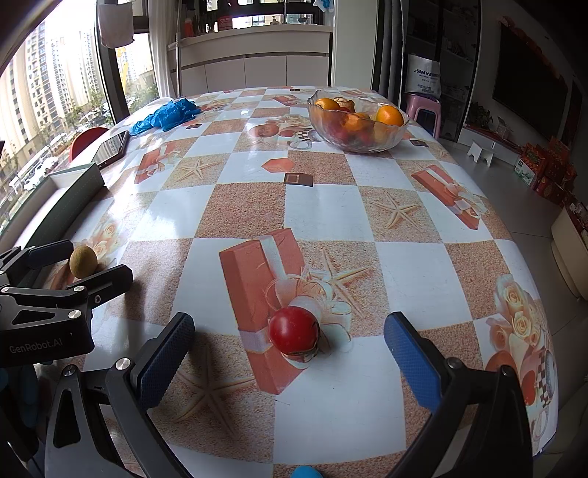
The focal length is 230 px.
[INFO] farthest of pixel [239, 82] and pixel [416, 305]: Pixel [239, 82]
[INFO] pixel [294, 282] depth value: 13.1cm
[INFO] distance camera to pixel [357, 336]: 11.0cm
